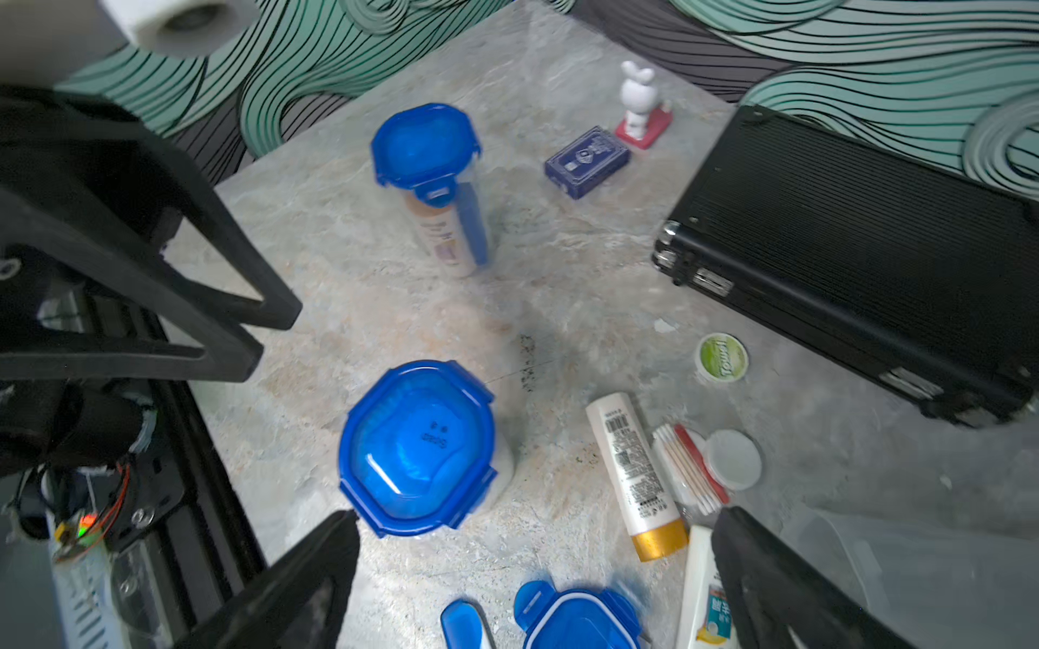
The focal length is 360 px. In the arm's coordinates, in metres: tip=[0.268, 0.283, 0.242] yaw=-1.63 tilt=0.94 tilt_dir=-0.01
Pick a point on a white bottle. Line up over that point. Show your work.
White bottle: at (705, 623)
Going straight down, the gripper lands at: (547, 526)
Offset right in the picture ≈ 0.118 m
Offset up in the picture ≈ -0.060 m
Picture right, in the arm's axes = (cos(yaw), sin(yaw)) = (cos(-1.63), sin(-1.63)) = (-0.059, -0.998)
Picture up, in the arm's axes = (-sin(yaw), cos(yaw)) = (0.998, -0.059)
Move = offset right × picture right + offset up × picture up = 0.118 × (-0.059, -0.998) + (-0.060) × (0.998, -0.059) = (-0.067, -0.114) m
Goal = tip + move = (0.268, 0.283) + (-0.067, -0.114) = (0.201, 0.169) m
Length of the move = √((-0.067)² + (-0.114)²) = 0.132 m
Lined up already (within 0.02 m)? 0.132 ≥ 0.02, so no
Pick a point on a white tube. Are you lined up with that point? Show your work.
White tube: at (655, 525)
Going straight down, the gripper lands at: (547, 526)
Offset right in the picture ≈ 0.083 m
Offset up in the picture ≈ 0.001 m
Picture right, in the arm's axes = (cos(yaw), sin(yaw)) = (cos(-1.63), sin(-1.63)) = (-0.059, -0.998)
Picture up, in the arm's axes = (-sin(yaw), cos(yaw)) = (0.998, -0.059)
Move = offset right × picture right + offset up × picture up = 0.083 × (-0.059, -0.998) + 0.001 × (0.998, -0.059) = (-0.004, -0.083) m
Goal = tip + move = (0.268, 0.283) + (-0.004, -0.083) = (0.264, 0.200) m
Length of the move = √((-0.004)² + (-0.083)²) = 0.083 m
Lined up (within 0.02 m)? 0.083 ≥ 0.02, so no
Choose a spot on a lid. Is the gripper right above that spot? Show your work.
Lid: at (416, 447)
Going straight down, the gripper lands at: (547, 526)
Offset right in the picture ≈ -0.068 m
Offset up in the picture ≈ 0.034 m
Picture right, in the arm's axes = (cos(yaw), sin(yaw)) = (cos(-1.63), sin(-1.63)) = (-0.059, -0.998)
Picture up, in the arm's axes = (-sin(yaw), cos(yaw)) = (0.998, -0.059)
Move = offset right × picture right + offset up × picture up = -0.068 × (-0.059, -0.998) + 0.034 × (0.998, -0.059) = (0.038, 0.066) m
Goal = tip + move = (0.268, 0.283) + (0.038, 0.066) = (0.306, 0.349) m
Length of the move = √(0.038² + 0.066²) = 0.076 m
Lined up (within 0.02 m)? 0.076 ≥ 0.02, so no
